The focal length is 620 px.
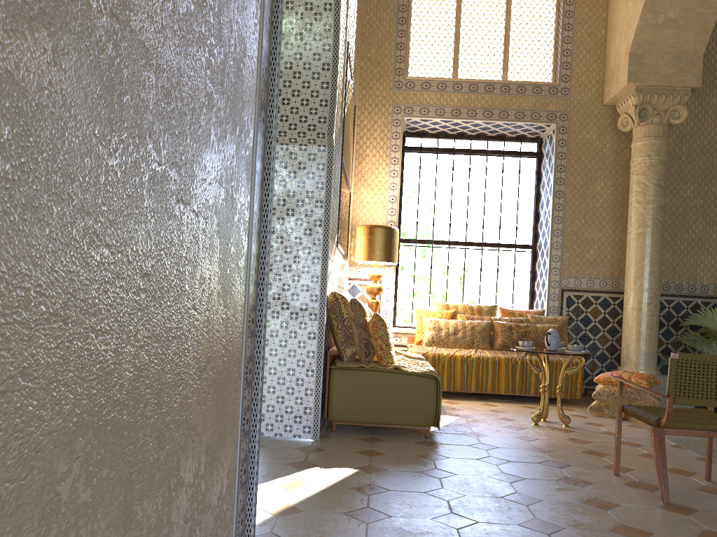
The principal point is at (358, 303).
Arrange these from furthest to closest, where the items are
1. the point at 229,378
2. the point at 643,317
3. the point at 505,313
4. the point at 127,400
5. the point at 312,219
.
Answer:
the point at 505,313
the point at 643,317
the point at 312,219
the point at 229,378
the point at 127,400

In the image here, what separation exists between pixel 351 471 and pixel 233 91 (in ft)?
12.5

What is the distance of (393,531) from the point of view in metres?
4.01

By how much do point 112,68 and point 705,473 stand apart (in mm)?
6138

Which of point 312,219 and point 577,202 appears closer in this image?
point 312,219

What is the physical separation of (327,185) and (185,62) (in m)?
4.74

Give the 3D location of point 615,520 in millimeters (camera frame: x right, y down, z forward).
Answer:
(1850, 1566, 4458)

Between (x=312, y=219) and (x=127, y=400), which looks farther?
(x=312, y=219)

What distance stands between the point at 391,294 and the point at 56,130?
1043cm

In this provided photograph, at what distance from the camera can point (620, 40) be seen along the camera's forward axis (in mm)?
10685

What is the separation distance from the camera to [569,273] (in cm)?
1138

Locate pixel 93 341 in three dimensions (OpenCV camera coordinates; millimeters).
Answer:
(-558, 81, 1304)

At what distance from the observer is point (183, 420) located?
1.95 metres

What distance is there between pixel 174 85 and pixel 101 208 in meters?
0.57

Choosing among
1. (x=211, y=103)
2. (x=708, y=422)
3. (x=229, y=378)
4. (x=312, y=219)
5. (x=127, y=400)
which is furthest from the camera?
(x=312, y=219)

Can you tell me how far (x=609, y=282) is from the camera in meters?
11.3

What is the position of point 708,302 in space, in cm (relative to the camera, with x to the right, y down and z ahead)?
(637, -1, 1130)

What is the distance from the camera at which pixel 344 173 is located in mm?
8930

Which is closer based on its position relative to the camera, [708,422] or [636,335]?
[708,422]

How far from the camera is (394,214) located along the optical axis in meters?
11.5

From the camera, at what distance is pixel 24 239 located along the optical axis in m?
1.03

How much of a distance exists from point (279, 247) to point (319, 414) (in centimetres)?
181

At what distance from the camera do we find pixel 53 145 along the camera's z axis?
1108mm
